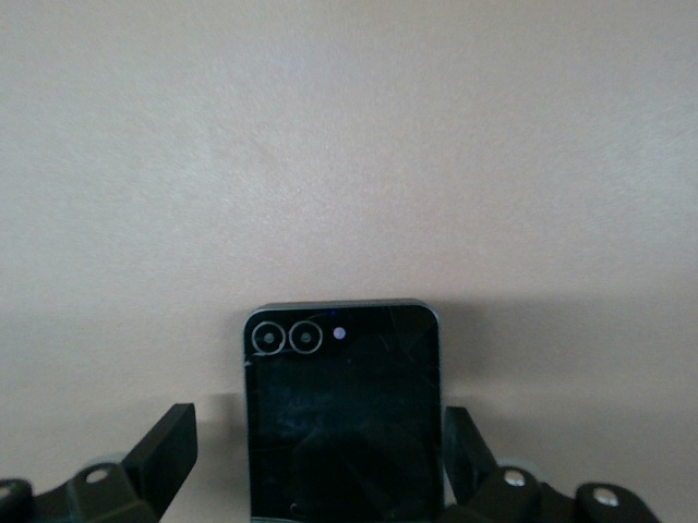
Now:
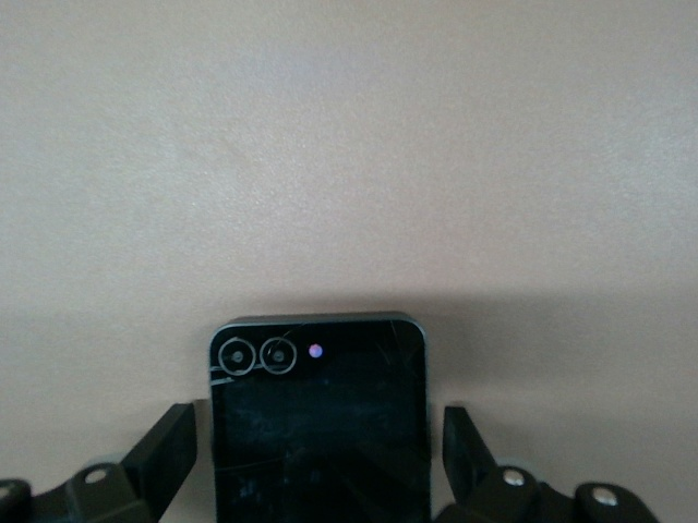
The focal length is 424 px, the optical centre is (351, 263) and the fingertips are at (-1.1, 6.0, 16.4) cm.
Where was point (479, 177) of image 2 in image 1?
[487, 175]
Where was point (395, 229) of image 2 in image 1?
[410, 223]
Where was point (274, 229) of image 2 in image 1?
[299, 223]
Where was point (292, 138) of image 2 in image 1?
[316, 140]
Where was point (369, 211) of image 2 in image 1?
[386, 207]
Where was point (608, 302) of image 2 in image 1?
[606, 290]
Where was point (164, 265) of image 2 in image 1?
[199, 256]
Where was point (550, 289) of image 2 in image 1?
[553, 278]
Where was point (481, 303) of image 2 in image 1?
[489, 292]
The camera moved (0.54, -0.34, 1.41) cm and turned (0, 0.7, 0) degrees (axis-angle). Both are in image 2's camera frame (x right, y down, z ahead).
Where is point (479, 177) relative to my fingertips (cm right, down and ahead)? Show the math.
Same point in image 1: (487, 175)
Lens distortion: small
With the camera's turn undone = (487, 175) rotated by (0, -0.7, 0) degrees = (481, 175)
Parallax in x = 481 − 479 = 2 px, too small to triangulate
Depth ≈ 15.1 cm
Right of the camera = (x − centre x) × depth ÷ focal length = (479 − 351) × 15.1 ÷ 424 = 4.6 cm
Down from the camera = (y − centre y) × depth ÷ focal length = (177 − 263) × 15.1 ÷ 424 = -3.1 cm
From the fingertips = (right, down, depth) − fingertips = (4.6, -3.1, 15.1) − (-1.1, 6.0, 16.4) = (5.7, -9.1, -1.3) cm
Is that point where the fingertips would close? no
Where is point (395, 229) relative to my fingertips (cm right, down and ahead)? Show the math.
Same point in image 1: (410, 223)
Lens distortion: small
With the camera's turn undone = (410, 223) rotated by (0, -0.7, 0) degrees = (405, 223)
Parallax in x = 405 − 395 = 10 px
Pixels from centre = 405 − 351 = 54 px
Depth = (focal length × move right − pixels from centre × move ahead) ÷ parallax = (424 × 0.54 − 54 × 1.41) ÷ 10 = (228.96 − 76.14) ÷ 10 = 152.82 ÷ 10 = 15.3 cm
Right of the camera = (x − centre x) × depth ÷ focal length = (395 − 351) × 15.3 ÷ 424 = 1.6 cm
Down from the camera = (y − centre y) × depth ÷ focal length = (229 − 263) × 15.3 ÷ 424 = -1.2 cm
From the fingertips = (right, down, depth) − fingertips = (1.6, -1.2, 15.3) − (-1.1, 6.0, 16.4) = (2.7, -7.2, -1.1) cm
Is that point where the fingertips would close? no
